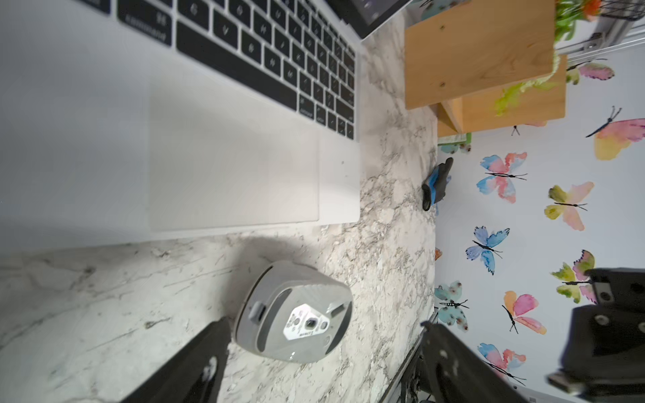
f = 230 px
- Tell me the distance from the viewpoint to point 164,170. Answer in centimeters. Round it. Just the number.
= 12
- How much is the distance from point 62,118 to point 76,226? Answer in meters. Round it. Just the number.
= 0.04
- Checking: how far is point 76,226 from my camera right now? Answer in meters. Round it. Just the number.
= 0.09
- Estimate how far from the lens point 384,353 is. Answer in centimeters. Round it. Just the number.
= 39
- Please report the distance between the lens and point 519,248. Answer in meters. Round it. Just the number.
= 0.67
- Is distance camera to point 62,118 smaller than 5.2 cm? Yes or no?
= No.
